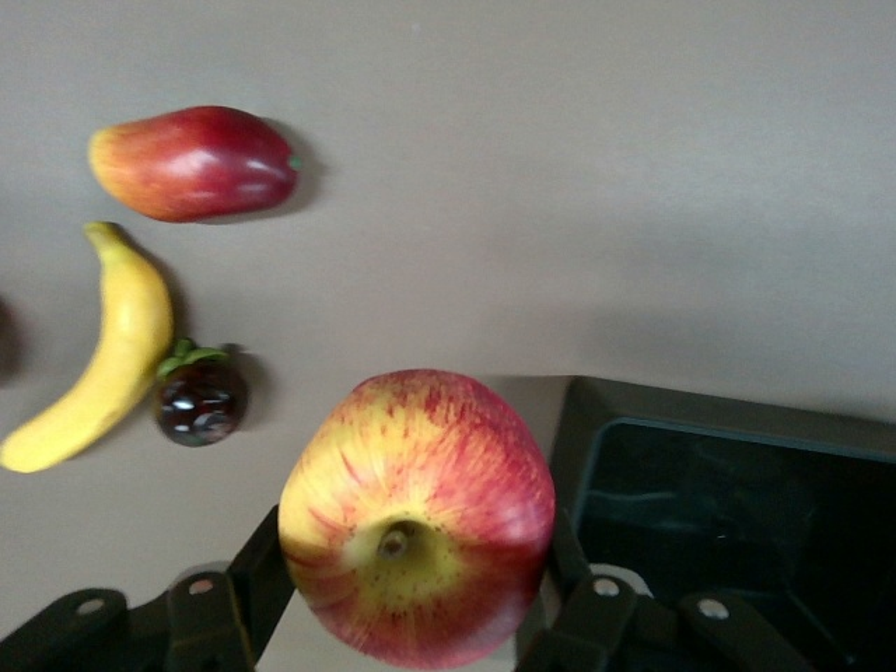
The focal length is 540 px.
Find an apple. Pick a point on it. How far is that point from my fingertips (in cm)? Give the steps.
Where the fingertips would meet: at (418, 547), depth ≈ 16.4 cm
Apple: at (417, 496), depth ≈ 11.9 cm
Ahead = object depth - fingertip depth = 11.9 - 16.4 = -4.5 cm
Right of the fingertips ≈ 0.3 cm
Down from the fingertips ≈ -2.8 cm
Total distance = √(ahead² + right² + down²) = √((-4.5)² + 0.3² + (-2.8)²) = 5.3 cm
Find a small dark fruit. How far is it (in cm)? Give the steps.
Location: (200, 399)
Edge pixels: (184, 444), (215, 349)
Size in pixels = √((215 - 184)² + (444 - 349)²) = 100 px
Physical size ≈ 6.5 cm
Distance = focal length · physical size / size in pixels = 540 · 6.5 / 100 = 35.1 cm
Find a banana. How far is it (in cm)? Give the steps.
Location: (114, 384)
Edge pixels: (59, 461), (139, 254)
Size in pixels = √((139 - 59)² + (461 - 254)²) = 222 px
Physical size ≈ 15.7 cm
Distance = focal length · physical size / size in pixels = 540 · 15.7 / 222 = 38.2 cm
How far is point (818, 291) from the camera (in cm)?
38.7
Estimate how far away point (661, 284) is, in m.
0.384
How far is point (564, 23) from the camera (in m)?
0.339
